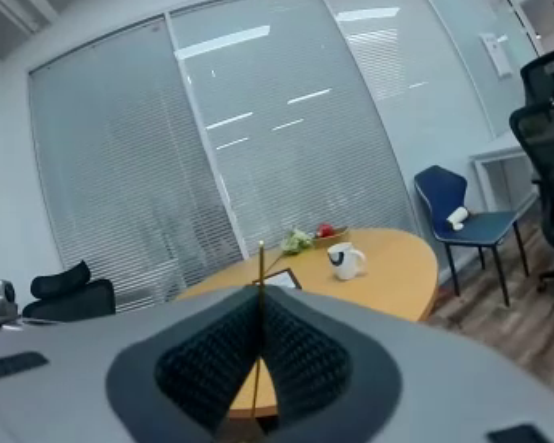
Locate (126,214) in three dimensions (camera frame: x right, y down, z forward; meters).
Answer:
(-0.858, -0.012, 1.252)

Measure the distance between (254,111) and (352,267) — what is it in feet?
3.36

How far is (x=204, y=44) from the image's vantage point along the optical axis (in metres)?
1.19

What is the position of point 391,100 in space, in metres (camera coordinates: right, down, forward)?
(0.780, -0.775, 1.412)

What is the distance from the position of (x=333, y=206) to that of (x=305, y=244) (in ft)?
1.28

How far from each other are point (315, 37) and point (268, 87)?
0.51m

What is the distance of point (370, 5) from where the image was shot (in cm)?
132.5

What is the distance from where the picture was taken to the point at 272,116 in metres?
1.31

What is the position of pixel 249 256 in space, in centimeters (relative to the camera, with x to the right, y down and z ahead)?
(-15.1, 19.6, 137.8)

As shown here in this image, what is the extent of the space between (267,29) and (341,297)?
1.55 metres

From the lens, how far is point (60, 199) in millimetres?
1168

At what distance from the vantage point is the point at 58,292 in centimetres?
104.5

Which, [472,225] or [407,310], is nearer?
[407,310]

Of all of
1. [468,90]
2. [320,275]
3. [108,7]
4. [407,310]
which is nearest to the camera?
[407,310]

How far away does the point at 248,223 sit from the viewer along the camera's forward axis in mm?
1359

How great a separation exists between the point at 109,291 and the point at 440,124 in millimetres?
2351

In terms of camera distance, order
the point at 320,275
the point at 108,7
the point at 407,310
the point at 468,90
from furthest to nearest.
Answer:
the point at 468,90, the point at 108,7, the point at 320,275, the point at 407,310

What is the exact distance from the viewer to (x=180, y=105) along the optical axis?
4.028 feet

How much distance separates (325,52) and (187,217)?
53.18 inches

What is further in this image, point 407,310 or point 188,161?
point 188,161

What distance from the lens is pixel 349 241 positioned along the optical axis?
1040 mm

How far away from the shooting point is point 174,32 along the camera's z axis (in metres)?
1.15

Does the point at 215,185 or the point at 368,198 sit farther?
the point at 368,198
